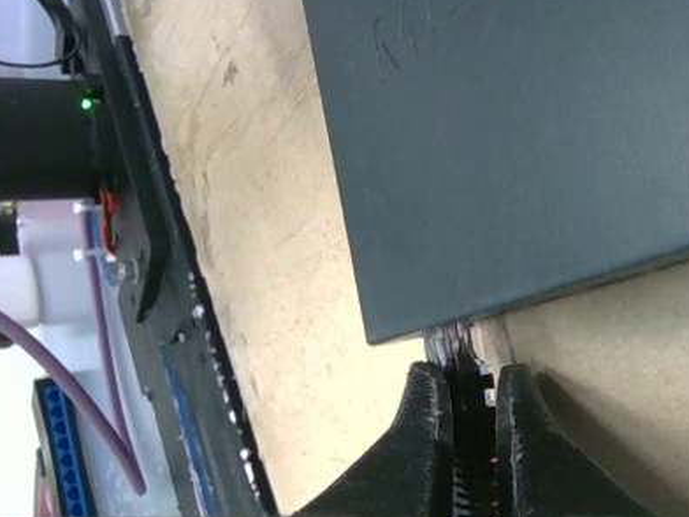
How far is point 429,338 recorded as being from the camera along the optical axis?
0.15m

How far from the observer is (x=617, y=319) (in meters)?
0.12

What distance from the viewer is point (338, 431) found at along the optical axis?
234mm

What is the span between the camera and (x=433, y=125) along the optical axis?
125mm

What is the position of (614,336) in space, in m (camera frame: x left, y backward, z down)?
(-0.046, -0.125, 0.013)

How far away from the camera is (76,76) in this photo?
1.433 feet

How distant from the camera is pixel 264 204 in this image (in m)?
0.27

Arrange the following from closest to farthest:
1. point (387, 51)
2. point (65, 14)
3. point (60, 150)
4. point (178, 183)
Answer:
1. point (387, 51)
2. point (178, 183)
3. point (60, 150)
4. point (65, 14)

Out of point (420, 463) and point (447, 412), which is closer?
point (420, 463)

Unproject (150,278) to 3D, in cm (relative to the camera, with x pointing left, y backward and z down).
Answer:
(9.0, -38.9, 1.0)

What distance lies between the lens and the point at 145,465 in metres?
0.47

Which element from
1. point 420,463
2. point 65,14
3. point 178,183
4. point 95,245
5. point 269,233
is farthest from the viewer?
point 95,245

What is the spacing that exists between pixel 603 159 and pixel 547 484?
40mm

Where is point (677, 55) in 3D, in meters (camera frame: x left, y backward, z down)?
(-0.036, -0.080, -0.022)

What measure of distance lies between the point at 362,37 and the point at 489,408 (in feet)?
0.24

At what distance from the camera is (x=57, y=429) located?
697 mm

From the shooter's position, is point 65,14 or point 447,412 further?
point 65,14

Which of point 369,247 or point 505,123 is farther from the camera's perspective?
point 369,247

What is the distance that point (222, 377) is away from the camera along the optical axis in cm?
33.0

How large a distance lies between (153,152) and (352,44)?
25.7 cm

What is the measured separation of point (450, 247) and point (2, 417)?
2.70 m
